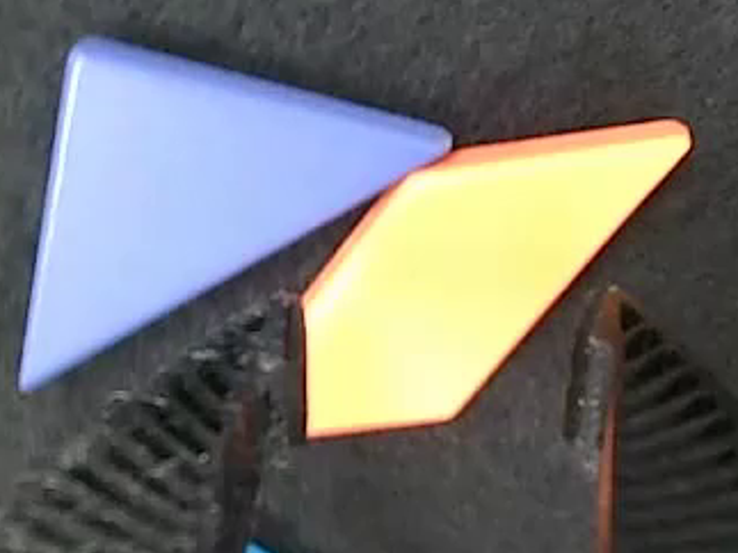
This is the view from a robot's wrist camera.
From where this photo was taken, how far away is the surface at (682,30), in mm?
130 mm
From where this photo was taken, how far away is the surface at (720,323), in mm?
148 mm
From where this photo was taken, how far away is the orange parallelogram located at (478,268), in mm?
137 mm
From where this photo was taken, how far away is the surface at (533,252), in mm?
136 mm
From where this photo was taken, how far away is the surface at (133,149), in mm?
130 mm
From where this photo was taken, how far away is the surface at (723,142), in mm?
137 mm
